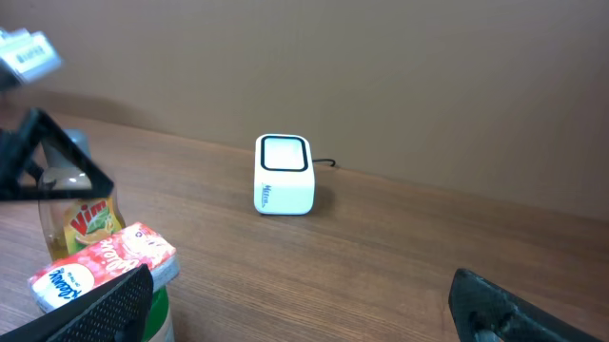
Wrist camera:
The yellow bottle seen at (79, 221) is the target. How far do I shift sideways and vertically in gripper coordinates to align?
left by 19.5 cm / down by 8.1 cm
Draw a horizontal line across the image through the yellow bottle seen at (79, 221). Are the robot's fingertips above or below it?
below
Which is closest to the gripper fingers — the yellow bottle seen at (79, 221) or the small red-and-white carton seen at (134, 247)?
small red-and-white carton
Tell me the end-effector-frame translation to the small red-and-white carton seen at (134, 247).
left by 11.9 cm / down by 6.9 cm / forward by 10.2 cm
